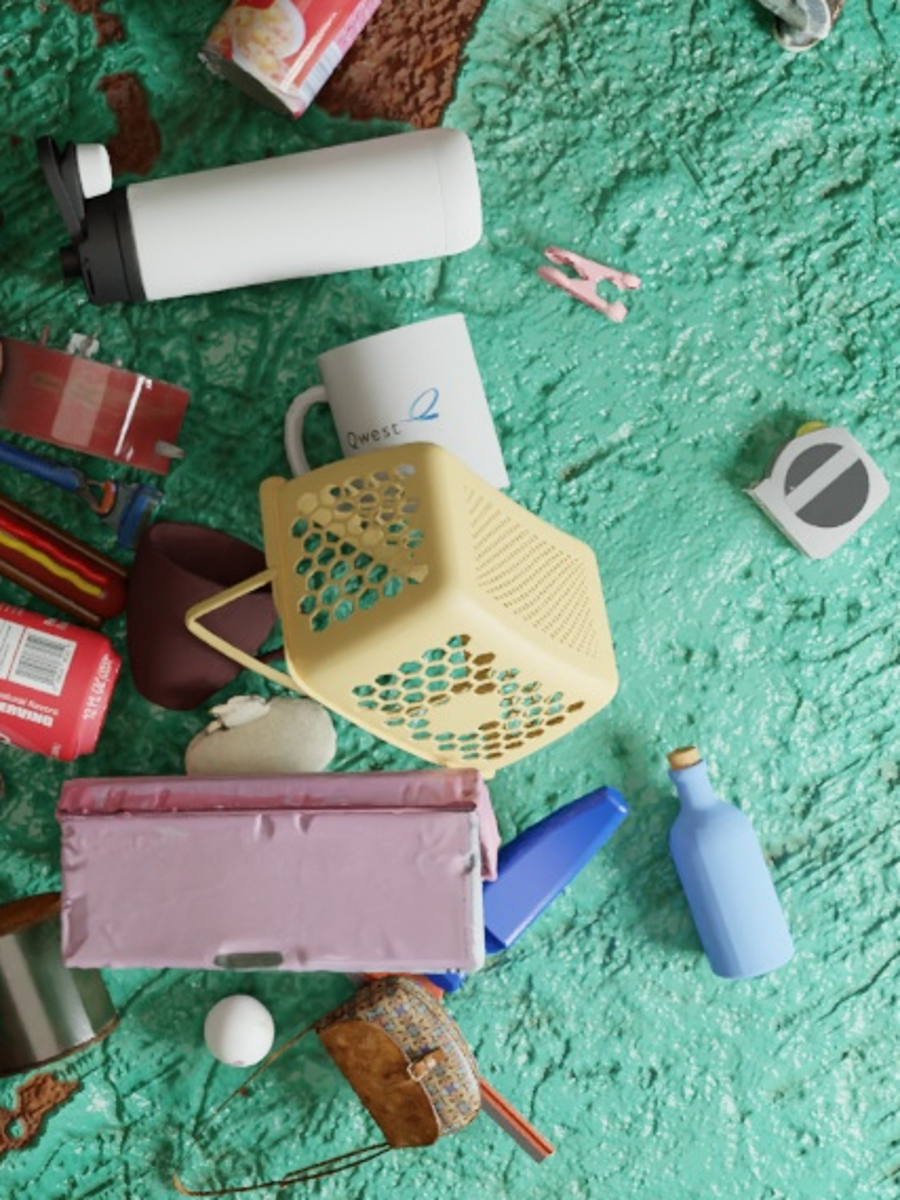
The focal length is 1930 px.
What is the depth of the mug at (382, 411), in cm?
107.2
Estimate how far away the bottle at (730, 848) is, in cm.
109.6
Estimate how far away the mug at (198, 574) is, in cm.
108.4
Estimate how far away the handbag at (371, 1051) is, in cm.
110.0
